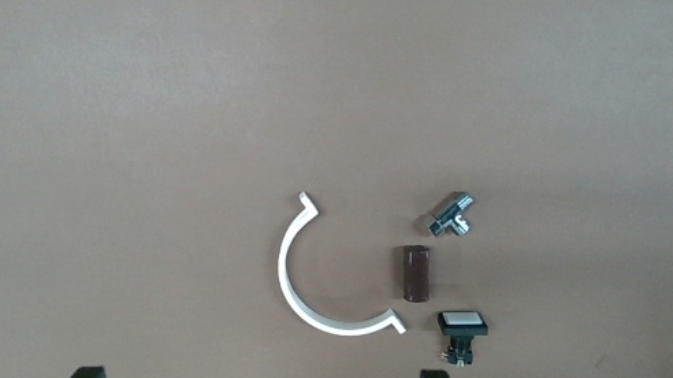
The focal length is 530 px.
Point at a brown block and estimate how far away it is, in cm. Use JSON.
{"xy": [417, 273], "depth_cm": 60.1}
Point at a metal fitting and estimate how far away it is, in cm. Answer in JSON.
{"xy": [453, 212], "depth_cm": 59.6}
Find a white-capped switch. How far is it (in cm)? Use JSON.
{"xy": [461, 326], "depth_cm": 60.5}
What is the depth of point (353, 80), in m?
0.597
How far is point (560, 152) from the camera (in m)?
0.599
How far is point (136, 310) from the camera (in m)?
0.651
